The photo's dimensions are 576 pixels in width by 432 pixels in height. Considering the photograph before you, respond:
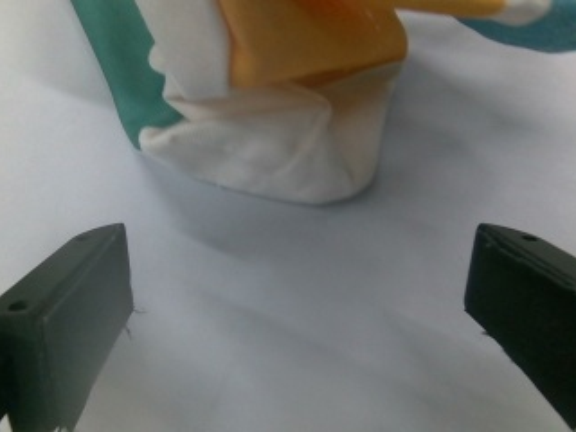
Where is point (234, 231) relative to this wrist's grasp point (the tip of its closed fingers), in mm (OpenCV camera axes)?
(-21, -1, 30)

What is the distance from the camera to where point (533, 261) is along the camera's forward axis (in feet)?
0.25

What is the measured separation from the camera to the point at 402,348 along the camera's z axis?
0.392 ft

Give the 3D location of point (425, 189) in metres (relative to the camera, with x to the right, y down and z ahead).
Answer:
(0.053, -0.010, 0.154)

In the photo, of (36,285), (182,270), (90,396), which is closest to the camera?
(36,285)

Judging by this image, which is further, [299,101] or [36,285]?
[299,101]

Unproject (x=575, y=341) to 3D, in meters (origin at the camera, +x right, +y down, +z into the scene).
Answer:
(0.048, 0.021, 0.068)

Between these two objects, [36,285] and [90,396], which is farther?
[90,396]

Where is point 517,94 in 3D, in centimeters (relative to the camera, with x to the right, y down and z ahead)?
(10.6, -5.6, 18.7)

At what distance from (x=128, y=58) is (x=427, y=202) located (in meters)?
0.15

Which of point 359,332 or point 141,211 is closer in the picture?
point 359,332

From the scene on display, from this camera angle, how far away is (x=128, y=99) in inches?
6.84

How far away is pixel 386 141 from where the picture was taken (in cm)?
16.9

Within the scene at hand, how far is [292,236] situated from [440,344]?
0.06 meters

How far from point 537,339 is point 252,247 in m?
0.09

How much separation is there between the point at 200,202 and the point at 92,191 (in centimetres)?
4.5

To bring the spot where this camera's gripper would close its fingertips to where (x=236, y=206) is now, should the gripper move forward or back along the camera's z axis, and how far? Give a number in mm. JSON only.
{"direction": "forward", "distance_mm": 36}

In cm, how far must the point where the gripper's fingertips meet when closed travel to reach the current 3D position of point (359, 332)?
3.7

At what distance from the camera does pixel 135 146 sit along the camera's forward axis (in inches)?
6.50

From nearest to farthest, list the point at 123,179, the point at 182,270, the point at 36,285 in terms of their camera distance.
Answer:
the point at 36,285 < the point at 182,270 < the point at 123,179

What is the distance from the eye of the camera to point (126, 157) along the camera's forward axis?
0.536ft

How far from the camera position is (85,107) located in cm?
18.3

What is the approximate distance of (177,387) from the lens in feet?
0.36

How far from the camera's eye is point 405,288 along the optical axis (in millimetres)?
131

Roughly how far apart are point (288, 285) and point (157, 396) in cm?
5.2

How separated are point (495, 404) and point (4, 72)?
0.26m

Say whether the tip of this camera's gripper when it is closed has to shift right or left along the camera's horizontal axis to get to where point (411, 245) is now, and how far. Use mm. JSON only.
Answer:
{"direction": "right", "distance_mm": 42}
